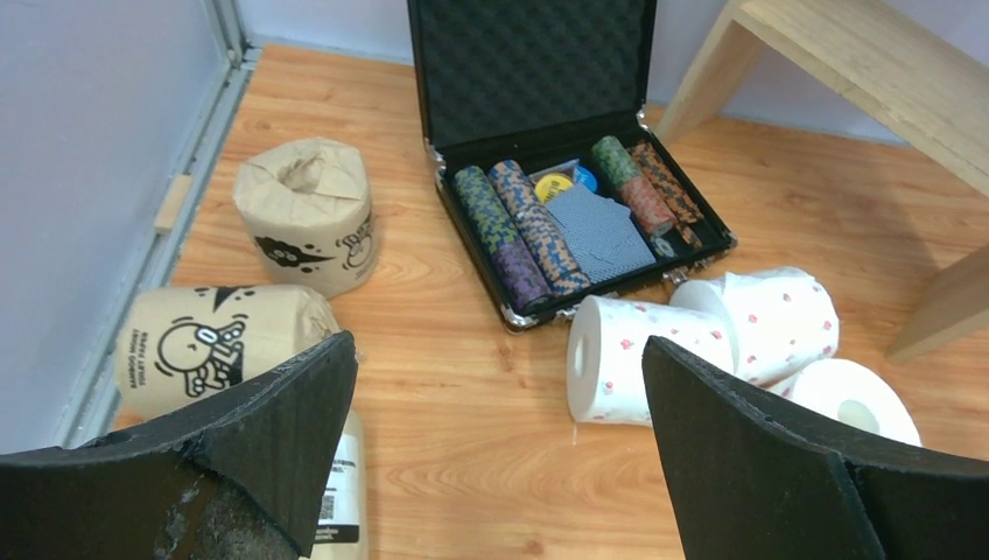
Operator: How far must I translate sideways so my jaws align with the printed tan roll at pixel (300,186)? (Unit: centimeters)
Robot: 16.8 centimeters to the left
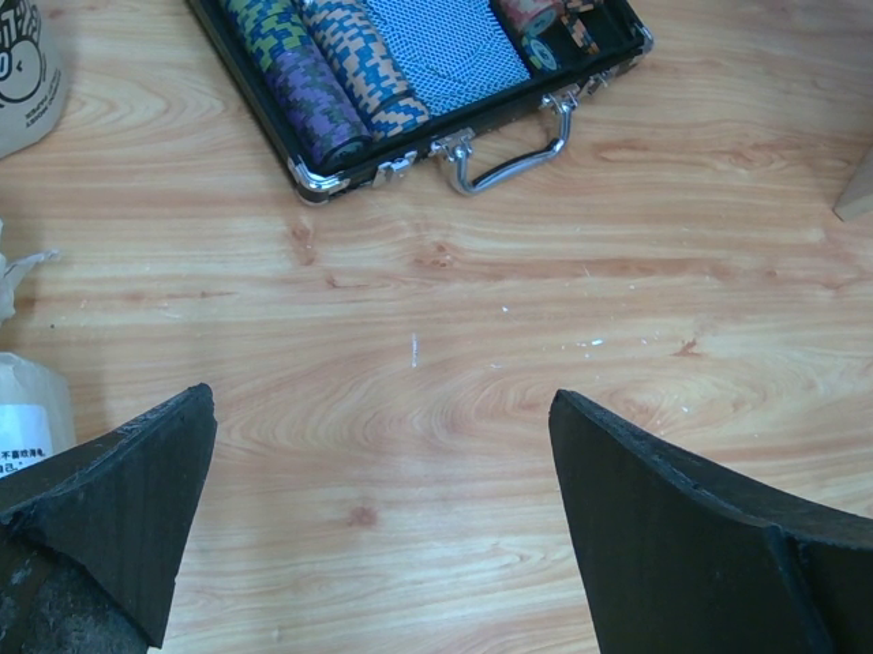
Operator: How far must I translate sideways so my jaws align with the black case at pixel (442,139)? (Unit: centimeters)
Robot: 3.5 centimeters to the right
